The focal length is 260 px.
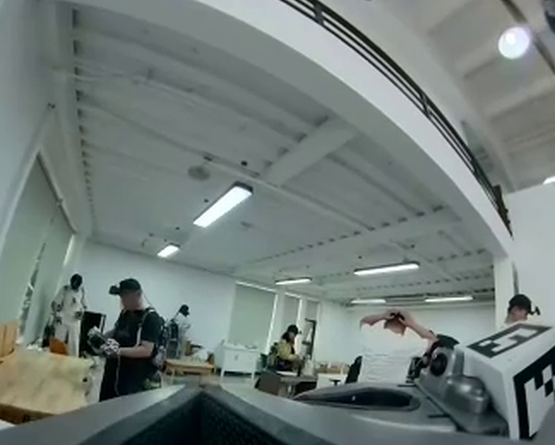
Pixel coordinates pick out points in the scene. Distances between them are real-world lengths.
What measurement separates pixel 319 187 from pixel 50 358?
10.511 ft

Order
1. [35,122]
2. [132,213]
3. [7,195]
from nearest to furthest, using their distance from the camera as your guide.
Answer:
[7,195]
[35,122]
[132,213]

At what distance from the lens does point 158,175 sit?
2775 mm

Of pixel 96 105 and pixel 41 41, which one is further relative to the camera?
pixel 96 105

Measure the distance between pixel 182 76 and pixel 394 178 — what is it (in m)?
2.146

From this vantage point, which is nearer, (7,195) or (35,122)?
(7,195)

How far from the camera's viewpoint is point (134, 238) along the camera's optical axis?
13.846 feet

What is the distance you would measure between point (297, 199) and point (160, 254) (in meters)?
3.037

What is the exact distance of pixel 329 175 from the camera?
2702mm

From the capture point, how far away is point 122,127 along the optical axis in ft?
6.642

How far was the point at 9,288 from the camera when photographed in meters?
1.588

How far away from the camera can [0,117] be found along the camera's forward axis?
0.819 meters

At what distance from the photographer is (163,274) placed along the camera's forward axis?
4567mm

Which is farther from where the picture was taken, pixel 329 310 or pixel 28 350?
pixel 329 310

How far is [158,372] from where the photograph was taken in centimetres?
170.3

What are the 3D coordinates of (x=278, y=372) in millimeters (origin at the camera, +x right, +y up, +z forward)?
(115, -2219, 3545)

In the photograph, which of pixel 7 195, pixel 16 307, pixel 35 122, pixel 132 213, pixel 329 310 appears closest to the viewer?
pixel 7 195

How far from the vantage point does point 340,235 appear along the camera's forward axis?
4040 mm

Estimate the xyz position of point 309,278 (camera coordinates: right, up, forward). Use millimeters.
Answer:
(629, -1050, 5021)

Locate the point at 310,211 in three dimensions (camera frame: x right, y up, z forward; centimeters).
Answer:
(42.6, 14.3, 343.0)

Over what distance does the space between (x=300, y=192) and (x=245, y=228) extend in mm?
1364

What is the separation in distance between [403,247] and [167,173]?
3650mm

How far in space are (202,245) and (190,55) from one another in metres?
3.634
